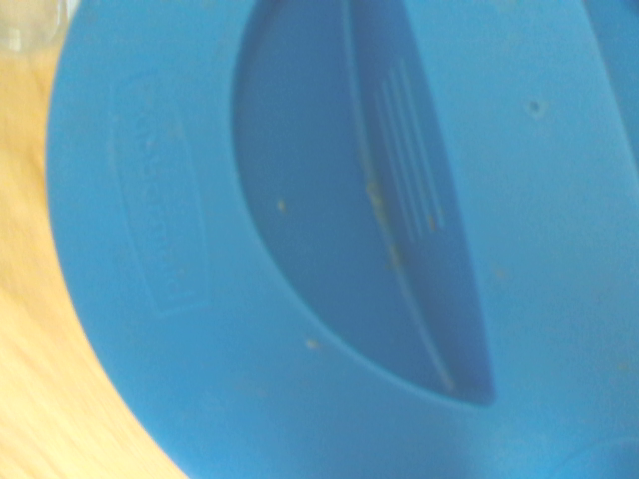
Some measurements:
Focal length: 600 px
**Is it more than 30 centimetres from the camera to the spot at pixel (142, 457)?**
yes

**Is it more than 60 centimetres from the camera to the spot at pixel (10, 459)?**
no

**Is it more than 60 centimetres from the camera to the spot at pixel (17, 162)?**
no

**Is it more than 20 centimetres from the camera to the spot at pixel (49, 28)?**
yes

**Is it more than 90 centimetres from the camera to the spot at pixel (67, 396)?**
no

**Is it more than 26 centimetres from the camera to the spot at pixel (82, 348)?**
yes

